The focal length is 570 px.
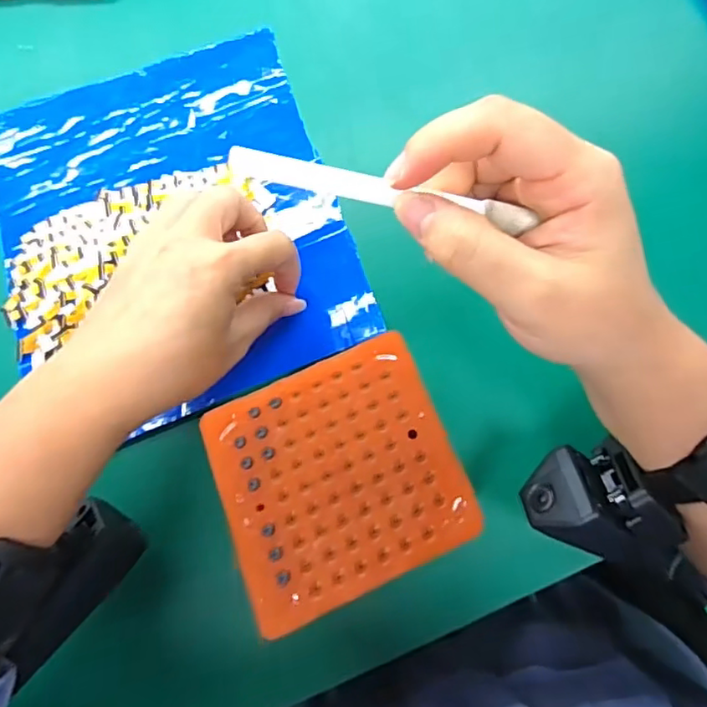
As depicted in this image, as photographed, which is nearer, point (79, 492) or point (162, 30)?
point (79, 492)

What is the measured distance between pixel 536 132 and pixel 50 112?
34.8 centimetres

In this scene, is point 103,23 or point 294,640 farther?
point 103,23

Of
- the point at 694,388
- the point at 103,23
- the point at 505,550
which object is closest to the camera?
the point at 694,388

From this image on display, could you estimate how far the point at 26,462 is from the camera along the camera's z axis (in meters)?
0.226

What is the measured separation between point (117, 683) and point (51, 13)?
0.412 metres

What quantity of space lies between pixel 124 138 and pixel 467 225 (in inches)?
11.32

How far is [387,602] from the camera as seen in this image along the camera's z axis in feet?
1.007

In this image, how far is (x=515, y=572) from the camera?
300 mm

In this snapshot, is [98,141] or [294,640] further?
[98,141]

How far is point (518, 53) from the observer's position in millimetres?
336

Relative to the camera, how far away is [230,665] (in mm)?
304

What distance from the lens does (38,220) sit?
356 millimetres

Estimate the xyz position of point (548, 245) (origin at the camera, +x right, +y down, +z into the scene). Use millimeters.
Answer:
(63, -36, 176)

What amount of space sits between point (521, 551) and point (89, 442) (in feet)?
0.663

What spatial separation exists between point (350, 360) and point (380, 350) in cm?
1.3

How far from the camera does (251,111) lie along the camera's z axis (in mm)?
357

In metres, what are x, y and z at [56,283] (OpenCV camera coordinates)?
(-0.169, -0.045, 0.346)

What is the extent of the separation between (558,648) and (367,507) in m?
0.161

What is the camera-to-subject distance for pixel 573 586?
0.390 metres

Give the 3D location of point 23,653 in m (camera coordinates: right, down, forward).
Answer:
(-0.128, 0.112, 0.268)

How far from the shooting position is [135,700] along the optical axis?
311 millimetres

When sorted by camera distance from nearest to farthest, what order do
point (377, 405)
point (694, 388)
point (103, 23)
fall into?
point (694, 388) < point (377, 405) < point (103, 23)
